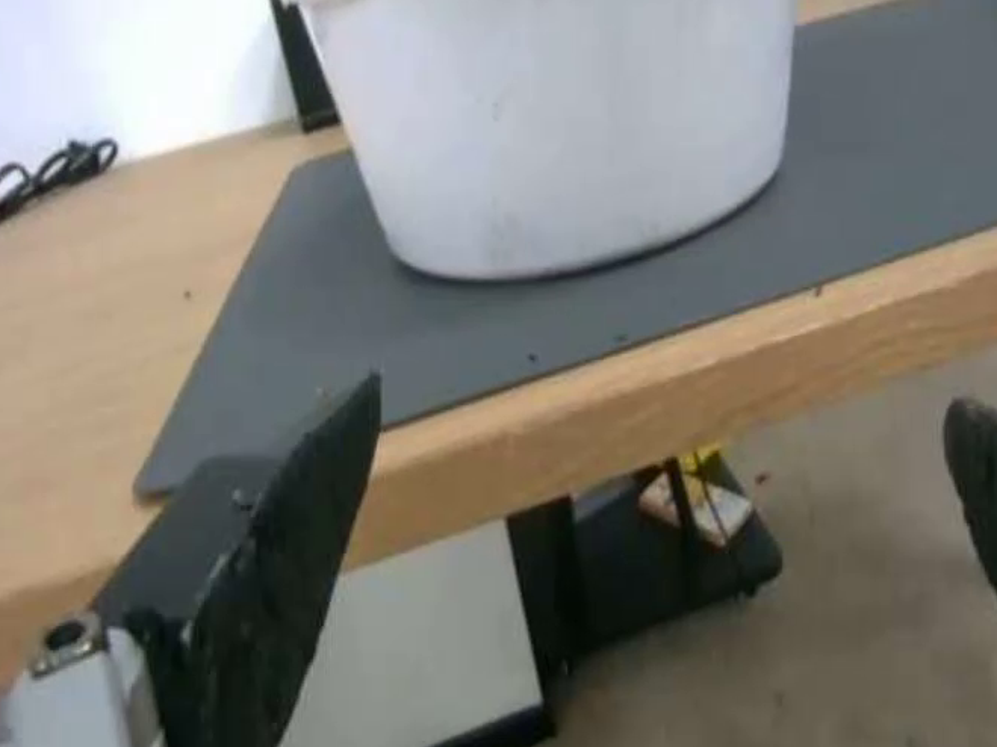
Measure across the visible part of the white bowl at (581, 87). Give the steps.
True span ≈ 17.8 cm
Edge pixels: (353, 143), (792, 37)
Span in the image = sqrt((792 - 353)^2 + (143 - 37)^2) = 452 px
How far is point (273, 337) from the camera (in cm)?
29.8
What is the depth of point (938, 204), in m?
0.274
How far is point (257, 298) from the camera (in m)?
0.338
